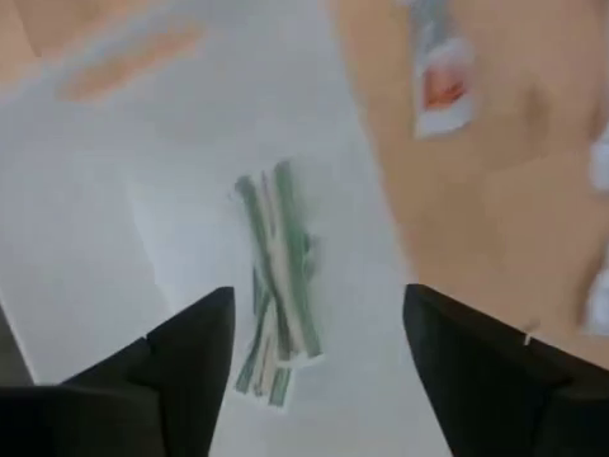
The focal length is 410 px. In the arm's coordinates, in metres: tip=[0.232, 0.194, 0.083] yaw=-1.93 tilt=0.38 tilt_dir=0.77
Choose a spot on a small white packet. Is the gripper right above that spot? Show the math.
Small white packet: pixel (444, 56)
Where the gripper would land: (365, 237)
Gap right in the picture ≈ 0.028 m
Gap up in the picture ≈ 0.077 m
Picture right, in the arm's axes = (cos(yaw), sin(yaw)) = (cos(-1.93), sin(-1.93)) = (-0.352, -0.936)
Picture up, in the arm's axes = (-sin(yaw), cos(yaw)) = (0.936, -0.352)
Move = gap right * picture right + gap up * picture up = 0.028 * (-0.352, -0.936) + 0.077 * (0.936, -0.352) = (0.062, -0.053) m
Goal = tip + move = (0.232, 0.194) + (0.062, -0.053) = (0.294, 0.141) m
Length of the move = sqrt(0.062^2 + (-0.053)^2) = 0.082 m
Lined up (within 0.02 m)? 0.082 >= 0.02, so no
